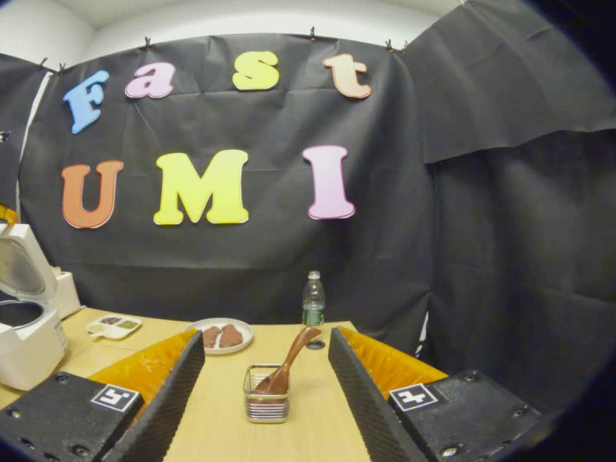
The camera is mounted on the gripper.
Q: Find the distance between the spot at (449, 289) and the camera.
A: 875 millimetres
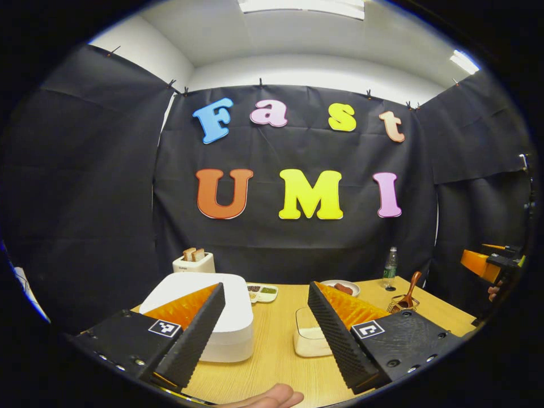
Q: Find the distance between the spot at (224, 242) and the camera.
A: 849 millimetres
